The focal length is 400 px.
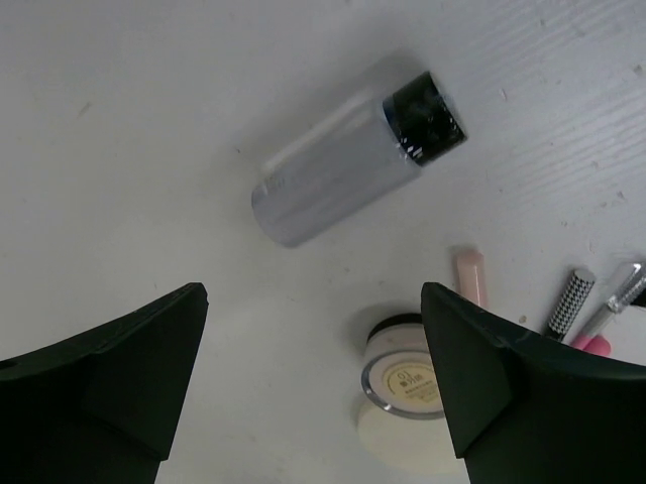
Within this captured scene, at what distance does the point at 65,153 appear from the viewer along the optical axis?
21.0 cm

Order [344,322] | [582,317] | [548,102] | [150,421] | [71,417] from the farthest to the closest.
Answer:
[344,322]
[582,317]
[548,102]
[150,421]
[71,417]

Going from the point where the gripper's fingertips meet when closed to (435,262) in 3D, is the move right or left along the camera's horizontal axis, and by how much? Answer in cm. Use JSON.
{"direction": "right", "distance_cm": 6.1}

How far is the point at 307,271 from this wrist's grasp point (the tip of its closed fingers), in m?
0.072

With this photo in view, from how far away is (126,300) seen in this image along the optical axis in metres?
0.270

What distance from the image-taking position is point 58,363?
7.4 centimetres

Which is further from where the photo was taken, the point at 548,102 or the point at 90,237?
the point at 90,237

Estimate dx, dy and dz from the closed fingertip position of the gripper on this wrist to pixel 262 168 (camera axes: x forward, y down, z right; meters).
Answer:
(0.041, -0.054, -0.025)

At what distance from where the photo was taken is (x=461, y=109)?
0.157 metres

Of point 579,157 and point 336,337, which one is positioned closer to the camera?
point 579,157

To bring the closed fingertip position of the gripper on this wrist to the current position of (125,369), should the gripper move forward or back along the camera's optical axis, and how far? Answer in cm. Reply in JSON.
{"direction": "back", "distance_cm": 5.9}

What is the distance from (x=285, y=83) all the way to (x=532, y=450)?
5.99 inches

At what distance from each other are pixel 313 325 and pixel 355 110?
0.134m

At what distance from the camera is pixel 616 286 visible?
7.33 inches

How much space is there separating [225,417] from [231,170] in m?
0.230

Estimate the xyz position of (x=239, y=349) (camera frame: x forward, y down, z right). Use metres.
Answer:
(0.275, 0.071, -0.060)

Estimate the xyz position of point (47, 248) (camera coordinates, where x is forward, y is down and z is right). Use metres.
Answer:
(0.257, 0.001, -0.183)

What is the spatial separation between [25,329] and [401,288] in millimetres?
308

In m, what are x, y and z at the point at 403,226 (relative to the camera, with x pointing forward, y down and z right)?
(0.192, -0.010, 0.038)

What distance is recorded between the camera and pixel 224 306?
0.828ft

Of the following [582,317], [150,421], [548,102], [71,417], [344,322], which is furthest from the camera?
[344,322]

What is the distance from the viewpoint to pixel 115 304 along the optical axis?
27.5 centimetres

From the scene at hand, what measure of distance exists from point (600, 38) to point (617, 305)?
4.88 inches

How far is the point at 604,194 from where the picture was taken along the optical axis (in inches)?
6.43

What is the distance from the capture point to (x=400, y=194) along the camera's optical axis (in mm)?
183

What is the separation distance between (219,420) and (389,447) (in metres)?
0.147
